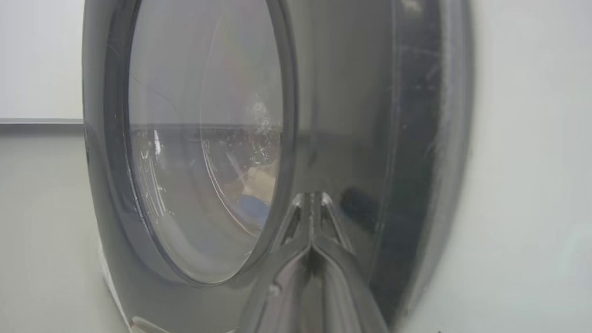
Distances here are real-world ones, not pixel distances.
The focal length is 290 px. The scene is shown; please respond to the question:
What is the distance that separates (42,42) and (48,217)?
0.54 m

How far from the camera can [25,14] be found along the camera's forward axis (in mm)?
819

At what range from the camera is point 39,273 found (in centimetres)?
60.6

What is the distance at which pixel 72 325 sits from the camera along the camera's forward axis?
53.5 centimetres

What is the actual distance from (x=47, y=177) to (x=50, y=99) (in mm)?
272

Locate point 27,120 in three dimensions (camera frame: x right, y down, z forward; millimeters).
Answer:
(-880, -151, 964)

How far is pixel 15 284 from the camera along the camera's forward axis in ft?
1.87

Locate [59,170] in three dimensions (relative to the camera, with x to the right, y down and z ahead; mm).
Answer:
(-751, 12, 945)

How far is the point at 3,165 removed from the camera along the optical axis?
2.895ft

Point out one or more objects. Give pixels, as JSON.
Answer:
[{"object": "washing machine door", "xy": [204, 129]}]

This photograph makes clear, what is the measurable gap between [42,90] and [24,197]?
37.3 cm

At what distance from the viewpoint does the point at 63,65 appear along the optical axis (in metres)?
0.94

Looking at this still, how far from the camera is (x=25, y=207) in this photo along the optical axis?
75.6cm

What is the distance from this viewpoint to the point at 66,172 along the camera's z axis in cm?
93.8
